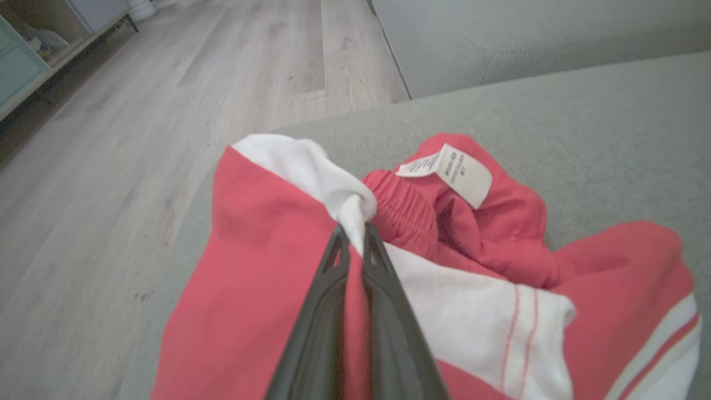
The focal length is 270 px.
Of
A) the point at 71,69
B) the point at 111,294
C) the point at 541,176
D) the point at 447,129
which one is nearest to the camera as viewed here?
the point at 541,176

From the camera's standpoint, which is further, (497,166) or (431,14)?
(431,14)

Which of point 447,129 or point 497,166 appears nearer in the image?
point 497,166

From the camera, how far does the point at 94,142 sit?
110.7 cm

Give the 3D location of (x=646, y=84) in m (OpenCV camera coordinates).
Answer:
(0.273, -0.120, 0.239)

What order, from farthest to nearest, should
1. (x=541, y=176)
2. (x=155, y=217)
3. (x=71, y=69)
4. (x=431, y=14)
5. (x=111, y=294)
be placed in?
(x=71, y=69)
(x=155, y=217)
(x=111, y=294)
(x=431, y=14)
(x=541, y=176)

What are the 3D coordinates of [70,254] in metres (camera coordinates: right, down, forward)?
(-0.848, 0.129, 0.764)

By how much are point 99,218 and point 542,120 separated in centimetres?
115.7

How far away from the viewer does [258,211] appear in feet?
0.459

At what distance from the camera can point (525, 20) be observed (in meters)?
0.401

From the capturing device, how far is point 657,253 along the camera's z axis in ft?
0.360

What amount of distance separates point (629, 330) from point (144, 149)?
1.320 m

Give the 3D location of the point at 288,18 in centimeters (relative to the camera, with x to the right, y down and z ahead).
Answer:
(-39.9, -114.4, 157.6)

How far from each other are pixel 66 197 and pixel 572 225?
1.397m

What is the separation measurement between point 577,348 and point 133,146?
54.13 inches

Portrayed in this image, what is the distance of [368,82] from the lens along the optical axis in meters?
1.011

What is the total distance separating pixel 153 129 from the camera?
1082mm

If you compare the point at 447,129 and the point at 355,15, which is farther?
the point at 355,15

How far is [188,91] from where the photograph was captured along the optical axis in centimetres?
122.5

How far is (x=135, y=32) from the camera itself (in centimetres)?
201.1

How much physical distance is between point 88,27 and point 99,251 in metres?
1.765

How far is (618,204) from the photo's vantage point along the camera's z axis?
168 millimetres

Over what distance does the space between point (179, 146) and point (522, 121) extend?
1.098 metres
